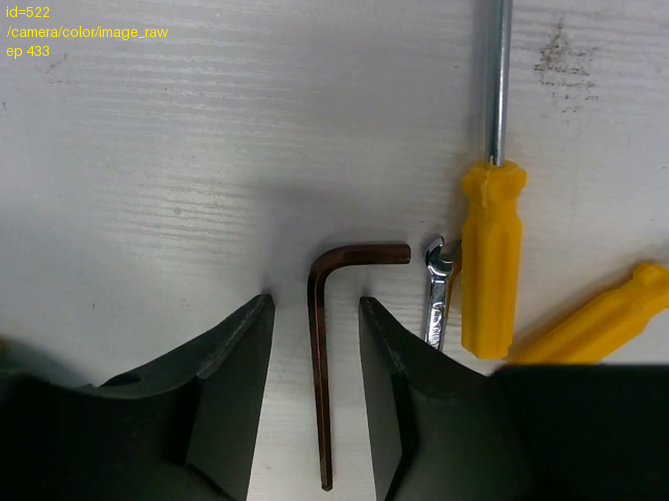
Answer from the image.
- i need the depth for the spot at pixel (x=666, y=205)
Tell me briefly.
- Approximately 12.7 centimeters.
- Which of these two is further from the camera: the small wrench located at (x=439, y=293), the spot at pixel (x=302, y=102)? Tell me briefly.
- It would be the small wrench located at (x=439, y=293).
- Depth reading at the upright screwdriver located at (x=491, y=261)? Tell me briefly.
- I'd estimate 12.2 centimeters.
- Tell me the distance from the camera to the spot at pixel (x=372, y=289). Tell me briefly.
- The depth is 14.2 centimeters.
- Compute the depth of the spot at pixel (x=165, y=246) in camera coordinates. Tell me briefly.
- Somewhere near 13.4 centimeters.
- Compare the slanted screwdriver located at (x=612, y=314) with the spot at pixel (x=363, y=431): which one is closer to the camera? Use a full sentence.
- The slanted screwdriver located at (x=612, y=314) is closer to the camera.
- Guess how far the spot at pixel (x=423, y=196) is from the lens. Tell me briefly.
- I'd estimate 12.5 centimeters.
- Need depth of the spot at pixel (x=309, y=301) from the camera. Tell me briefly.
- That's 14.5 centimeters.
